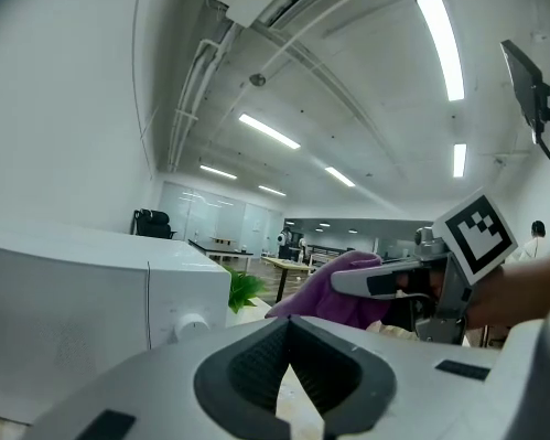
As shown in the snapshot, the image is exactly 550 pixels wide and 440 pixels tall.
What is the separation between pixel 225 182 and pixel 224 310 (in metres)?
6.012

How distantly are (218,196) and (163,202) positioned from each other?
182.2 centimetres

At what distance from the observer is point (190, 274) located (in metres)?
0.165

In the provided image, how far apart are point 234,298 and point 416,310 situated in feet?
1.415

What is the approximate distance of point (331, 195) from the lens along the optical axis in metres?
5.492

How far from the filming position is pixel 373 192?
4.779 m

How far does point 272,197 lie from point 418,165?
4.604 meters

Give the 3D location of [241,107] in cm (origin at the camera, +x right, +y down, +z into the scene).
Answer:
(-71.7, -240.5, 320.4)

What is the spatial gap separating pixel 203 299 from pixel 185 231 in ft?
18.661

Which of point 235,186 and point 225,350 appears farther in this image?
point 235,186

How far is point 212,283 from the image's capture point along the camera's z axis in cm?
18.1

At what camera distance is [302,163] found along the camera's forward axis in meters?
5.057

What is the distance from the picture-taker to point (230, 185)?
579.8cm

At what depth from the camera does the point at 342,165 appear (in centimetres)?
450.7

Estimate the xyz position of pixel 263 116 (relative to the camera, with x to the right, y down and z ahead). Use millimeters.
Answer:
(-258, -2286, 3385)

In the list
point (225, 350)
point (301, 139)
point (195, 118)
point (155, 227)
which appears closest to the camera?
point (225, 350)

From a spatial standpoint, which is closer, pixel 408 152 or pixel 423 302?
pixel 423 302

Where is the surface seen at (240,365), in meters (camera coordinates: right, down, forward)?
(-0.015, 0.060, 0.054)

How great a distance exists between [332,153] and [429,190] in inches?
120.41

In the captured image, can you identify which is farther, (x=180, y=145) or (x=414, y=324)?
(x=180, y=145)

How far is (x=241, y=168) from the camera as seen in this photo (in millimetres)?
5884

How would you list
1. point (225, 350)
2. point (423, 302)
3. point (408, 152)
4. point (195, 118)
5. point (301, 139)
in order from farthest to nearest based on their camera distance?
point (301, 139)
point (408, 152)
point (195, 118)
point (423, 302)
point (225, 350)

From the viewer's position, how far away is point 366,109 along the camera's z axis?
7.662 feet
